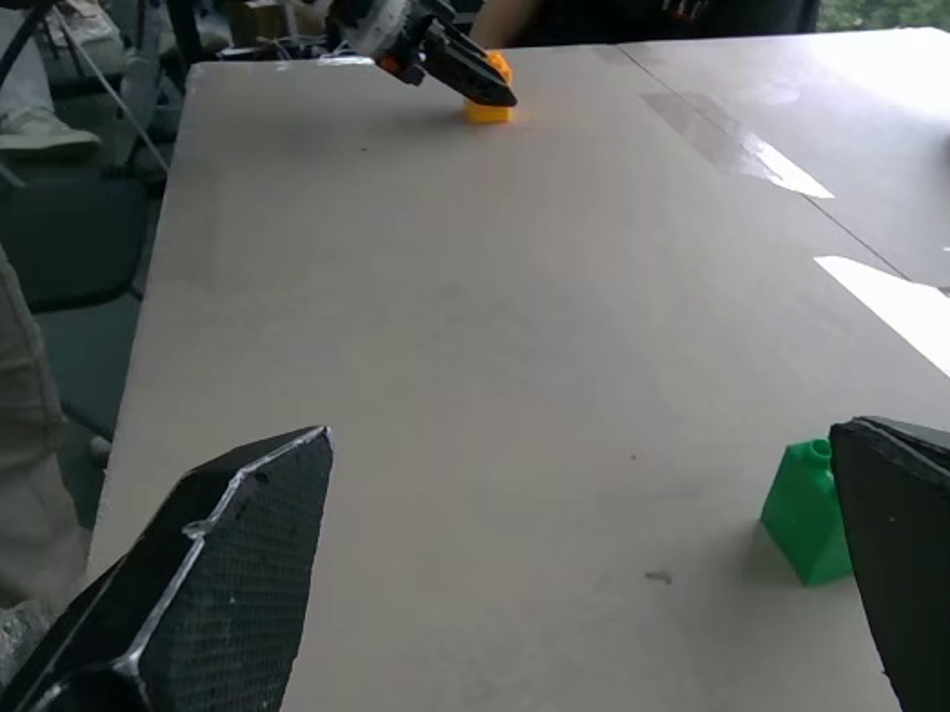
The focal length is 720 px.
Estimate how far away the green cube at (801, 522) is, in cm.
23.3
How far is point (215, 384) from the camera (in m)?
0.307
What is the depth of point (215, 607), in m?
0.065
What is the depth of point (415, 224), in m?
0.417
